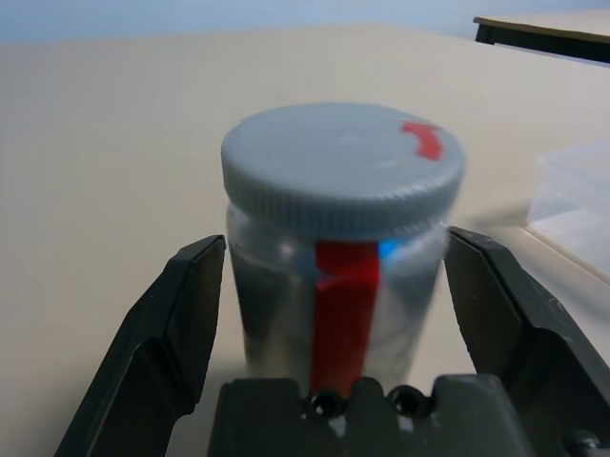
Taking 5.6 centimeters as the threshold, is the spot at pixel (515, 297) beyond it from the camera? Answer yes or no.
yes
Taking 4.3 centimeters as the threshold, is the spot at pixel (135, 353) beyond it from the camera? Answer yes or no.
yes
Taking 20 centimeters as the threshold, is the spot at pixel (461, 311) beyond it from the camera? Answer yes or no.
no
